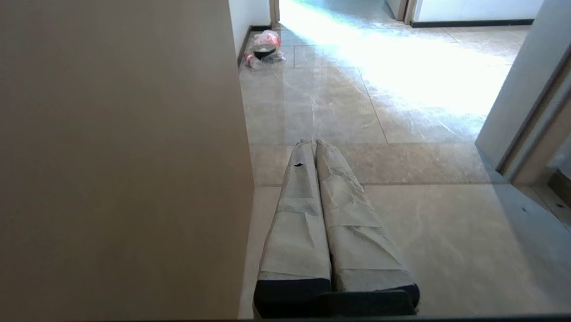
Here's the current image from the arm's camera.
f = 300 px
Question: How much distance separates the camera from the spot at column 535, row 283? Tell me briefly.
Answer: Around 802mm.

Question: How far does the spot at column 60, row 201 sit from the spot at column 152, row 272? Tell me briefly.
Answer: That's roughly 156mm.

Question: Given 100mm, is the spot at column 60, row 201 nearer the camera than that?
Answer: no

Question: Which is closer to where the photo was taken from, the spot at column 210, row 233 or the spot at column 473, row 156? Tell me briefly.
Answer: The spot at column 210, row 233 is in front.

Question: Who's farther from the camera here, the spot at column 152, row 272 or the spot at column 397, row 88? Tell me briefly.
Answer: The spot at column 397, row 88 is the more distant one.

